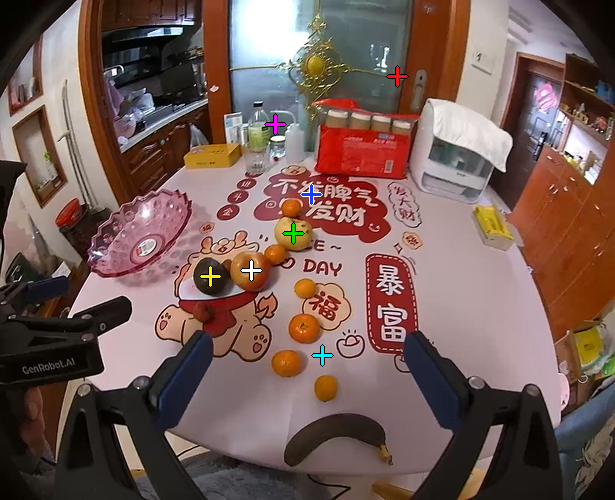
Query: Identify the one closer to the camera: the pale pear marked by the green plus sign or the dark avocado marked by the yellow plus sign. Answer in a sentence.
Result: Comparing how far the pale pear marked by the green plus sign and the dark avocado marked by the yellow plus sign are from the camera, the nearer is the dark avocado.
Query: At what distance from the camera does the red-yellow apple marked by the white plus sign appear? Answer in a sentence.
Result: The red-yellow apple marked by the white plus sign sits 14 inches from the camera.
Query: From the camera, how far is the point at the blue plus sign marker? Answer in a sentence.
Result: The camera's distance to the point at the blue plus sign marker comes out to 23 inches.
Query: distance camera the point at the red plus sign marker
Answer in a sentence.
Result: The range from the camera to the point at the red plus sign marker is 21 inches.
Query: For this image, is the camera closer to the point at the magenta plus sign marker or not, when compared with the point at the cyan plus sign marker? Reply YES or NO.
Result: NO
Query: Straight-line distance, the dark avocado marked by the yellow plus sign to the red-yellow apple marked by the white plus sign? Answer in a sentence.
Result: The vector from the dark avocado marked by the yellow plus sign to the red-yellow apple marked by the white plus sign has a length of 3 inches.
